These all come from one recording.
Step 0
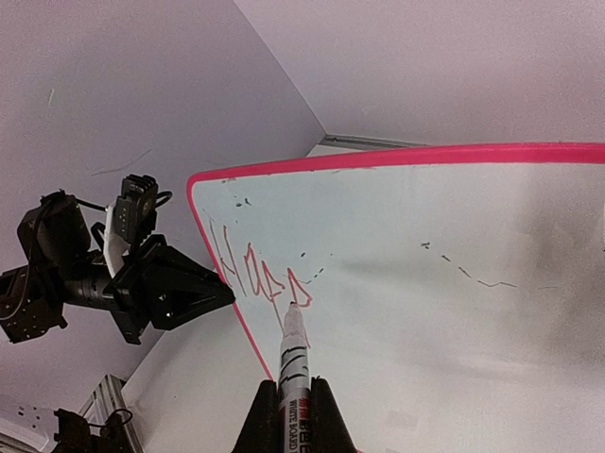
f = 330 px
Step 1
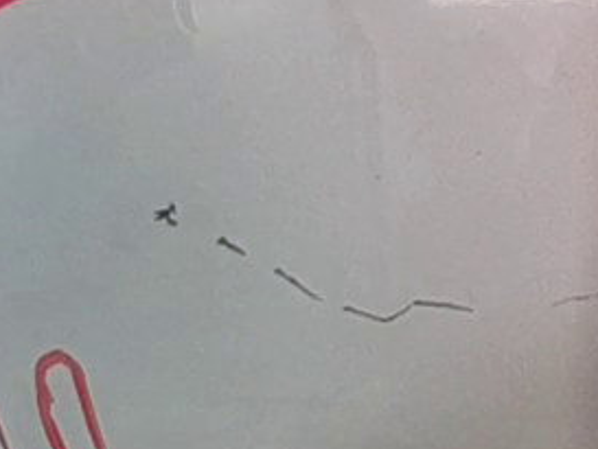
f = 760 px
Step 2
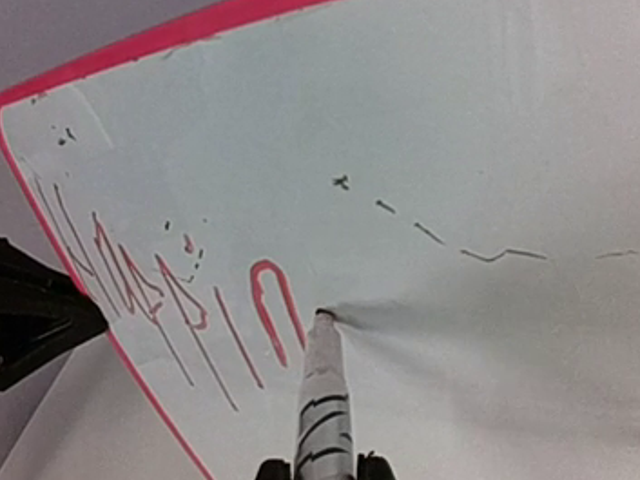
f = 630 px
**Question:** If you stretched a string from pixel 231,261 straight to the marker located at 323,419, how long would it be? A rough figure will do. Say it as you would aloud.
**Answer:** seven centimetres

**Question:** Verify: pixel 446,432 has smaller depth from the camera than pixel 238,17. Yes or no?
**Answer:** no

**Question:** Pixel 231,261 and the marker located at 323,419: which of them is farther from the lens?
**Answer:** pixel 231,261

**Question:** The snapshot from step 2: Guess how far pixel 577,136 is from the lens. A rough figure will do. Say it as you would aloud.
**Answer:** eight centimetres

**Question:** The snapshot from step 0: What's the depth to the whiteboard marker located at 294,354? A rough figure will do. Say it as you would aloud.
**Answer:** eleven centimetres

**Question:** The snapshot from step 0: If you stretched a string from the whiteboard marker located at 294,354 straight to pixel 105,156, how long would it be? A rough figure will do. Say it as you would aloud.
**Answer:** fifty-three centimetres

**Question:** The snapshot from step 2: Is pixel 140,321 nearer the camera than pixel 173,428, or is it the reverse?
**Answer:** pixel 140,321

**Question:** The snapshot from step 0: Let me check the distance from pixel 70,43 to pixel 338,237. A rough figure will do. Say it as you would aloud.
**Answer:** fifty-five centimetres

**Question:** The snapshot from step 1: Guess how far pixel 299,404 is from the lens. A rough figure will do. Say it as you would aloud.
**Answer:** ten centimetres

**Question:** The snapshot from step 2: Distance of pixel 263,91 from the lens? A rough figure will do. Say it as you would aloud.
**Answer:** twelve centimetres

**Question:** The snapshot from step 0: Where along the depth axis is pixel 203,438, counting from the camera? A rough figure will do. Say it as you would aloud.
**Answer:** forty centimetres

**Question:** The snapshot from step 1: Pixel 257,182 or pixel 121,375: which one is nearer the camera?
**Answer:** pixel 257,182

